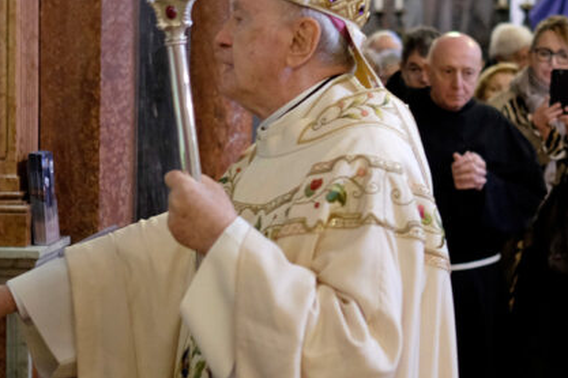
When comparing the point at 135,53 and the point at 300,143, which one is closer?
the point at 300,143

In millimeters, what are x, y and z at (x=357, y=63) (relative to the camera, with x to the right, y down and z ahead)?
(149, -256, 2500)

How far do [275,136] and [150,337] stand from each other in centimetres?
50

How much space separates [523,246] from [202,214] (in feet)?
10.7

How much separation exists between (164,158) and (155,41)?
0.54 metres

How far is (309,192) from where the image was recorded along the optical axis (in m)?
2.26

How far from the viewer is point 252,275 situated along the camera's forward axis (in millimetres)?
2033

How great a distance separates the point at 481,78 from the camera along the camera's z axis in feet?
18.7

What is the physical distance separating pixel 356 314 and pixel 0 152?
7.37ft

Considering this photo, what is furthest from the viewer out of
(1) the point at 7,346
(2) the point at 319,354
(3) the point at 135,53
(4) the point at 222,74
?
(3) the point at 135,53

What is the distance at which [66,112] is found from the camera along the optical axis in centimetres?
431

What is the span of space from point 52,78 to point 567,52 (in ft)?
6.84

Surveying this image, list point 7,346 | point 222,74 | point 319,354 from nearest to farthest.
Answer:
point 319,354
point 222,74
point 7,346

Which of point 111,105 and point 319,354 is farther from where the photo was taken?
point 111,105

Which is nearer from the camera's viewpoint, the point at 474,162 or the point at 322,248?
the point at 322,248

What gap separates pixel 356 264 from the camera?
210 cm

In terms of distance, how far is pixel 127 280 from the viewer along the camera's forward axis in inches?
101

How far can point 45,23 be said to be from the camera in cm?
428

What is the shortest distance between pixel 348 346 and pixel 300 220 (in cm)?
29

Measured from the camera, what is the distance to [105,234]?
104 inches

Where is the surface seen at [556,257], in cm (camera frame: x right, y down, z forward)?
(107, 27, 485)

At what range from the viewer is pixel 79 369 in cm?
255

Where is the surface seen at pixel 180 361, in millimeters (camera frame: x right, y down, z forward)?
(-210, 350, 2537)
